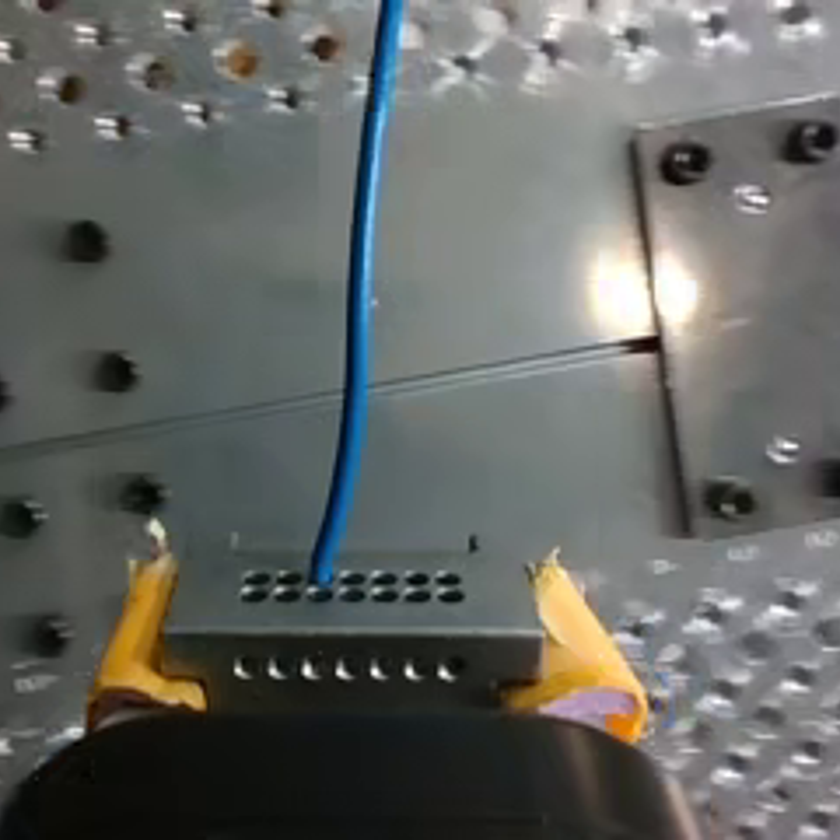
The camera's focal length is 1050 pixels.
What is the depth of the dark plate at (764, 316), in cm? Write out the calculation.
Physical size ≈ 10.0 cm
Opposite edges: (733, 112), (790, 524)
Apparent size = √((790 − 733)² + (524 − 112)²) = 416 px
Distance = focal length × physical size / apparent size = 1050 × 10.0 / 416 = 25.2 cm
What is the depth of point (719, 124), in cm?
24.7
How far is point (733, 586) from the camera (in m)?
0.27
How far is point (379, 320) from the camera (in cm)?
25.1
